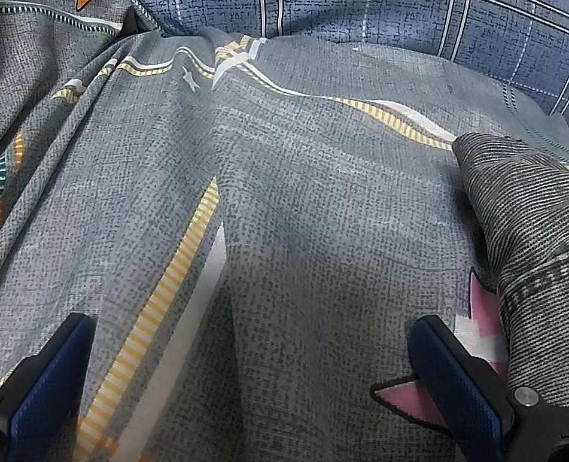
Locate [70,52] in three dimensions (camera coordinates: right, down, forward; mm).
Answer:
(-143, -120, 195)

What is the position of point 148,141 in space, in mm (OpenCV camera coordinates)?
(-64, -42, 160)

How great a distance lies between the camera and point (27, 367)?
68 mm

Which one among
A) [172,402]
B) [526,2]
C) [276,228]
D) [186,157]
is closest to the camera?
[172,402]

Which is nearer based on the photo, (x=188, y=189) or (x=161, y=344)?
(x=161, y=344)

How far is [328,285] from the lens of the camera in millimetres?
125

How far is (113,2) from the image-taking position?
0.758ft

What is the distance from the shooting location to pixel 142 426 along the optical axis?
82mm

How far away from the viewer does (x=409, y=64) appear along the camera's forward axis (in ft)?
0.822

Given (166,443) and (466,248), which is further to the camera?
(466,248)

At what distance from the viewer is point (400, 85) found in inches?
8.91

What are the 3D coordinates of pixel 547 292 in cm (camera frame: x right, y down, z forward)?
(8.2, 2.0, 9.2)

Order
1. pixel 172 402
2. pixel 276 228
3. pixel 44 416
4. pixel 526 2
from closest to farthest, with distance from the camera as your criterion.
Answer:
pixel 44 416 → pixel 172 402 → pixel 276 228 → pixel 526 2

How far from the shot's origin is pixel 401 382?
10.7 centimetres

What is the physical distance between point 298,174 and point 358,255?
1.69 inches

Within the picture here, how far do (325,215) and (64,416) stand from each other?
11.3 centimetres

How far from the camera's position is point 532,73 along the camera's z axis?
271 millimetres

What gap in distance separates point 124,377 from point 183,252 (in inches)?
1.85

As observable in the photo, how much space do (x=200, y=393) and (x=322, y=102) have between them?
151mm

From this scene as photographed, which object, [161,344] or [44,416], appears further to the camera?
[161,344]

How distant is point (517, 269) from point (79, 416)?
140mm

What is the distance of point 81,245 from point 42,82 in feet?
0.390

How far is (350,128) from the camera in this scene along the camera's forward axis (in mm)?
177
